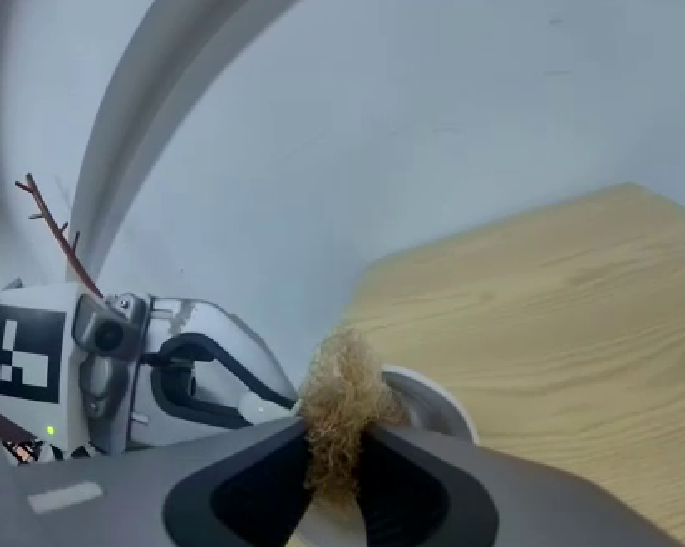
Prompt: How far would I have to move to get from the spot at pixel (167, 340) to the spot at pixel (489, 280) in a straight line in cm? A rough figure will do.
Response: 36

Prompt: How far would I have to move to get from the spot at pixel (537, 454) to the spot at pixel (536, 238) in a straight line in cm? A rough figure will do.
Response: 32

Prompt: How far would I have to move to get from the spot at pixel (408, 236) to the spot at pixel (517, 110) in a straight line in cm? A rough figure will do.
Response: 33

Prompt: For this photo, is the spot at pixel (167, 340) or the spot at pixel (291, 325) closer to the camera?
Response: spot at pixel (167, 340)

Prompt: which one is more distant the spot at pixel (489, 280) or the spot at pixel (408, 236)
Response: spot at pixel (408, 236)

